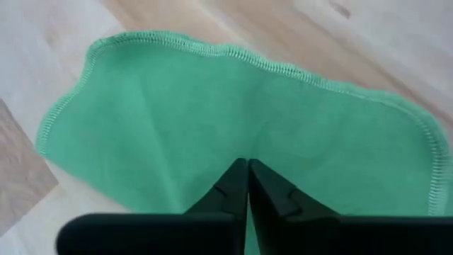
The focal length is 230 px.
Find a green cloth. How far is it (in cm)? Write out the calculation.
Pixel: (233, 114)
Edges: (43, 120), (440, 125)
Apparent span = sqrt((440 - 43)^2 + (125 - 120)^2) = 397 px
Real span: about 21.4 cm
Depth = focal length * real span / apparent span = 230 * 21.4 / 397 = 12.4 cm
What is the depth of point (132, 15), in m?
0.15
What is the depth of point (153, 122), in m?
0.13
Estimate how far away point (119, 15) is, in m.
0.15
